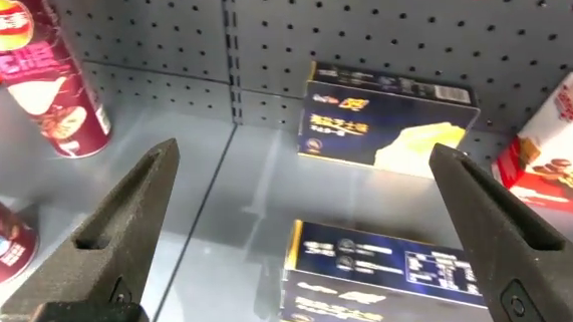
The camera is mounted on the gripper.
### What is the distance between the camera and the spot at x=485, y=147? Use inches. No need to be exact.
15 inches.

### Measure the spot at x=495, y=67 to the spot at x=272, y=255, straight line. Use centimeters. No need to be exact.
27 centimeters.

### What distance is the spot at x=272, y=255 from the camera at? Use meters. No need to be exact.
0.31 meters.

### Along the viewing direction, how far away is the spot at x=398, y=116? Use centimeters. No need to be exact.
32 centimeters.

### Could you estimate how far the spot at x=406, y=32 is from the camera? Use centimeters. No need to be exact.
29 centimeters.

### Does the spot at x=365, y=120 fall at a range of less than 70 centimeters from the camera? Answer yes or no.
Yes.

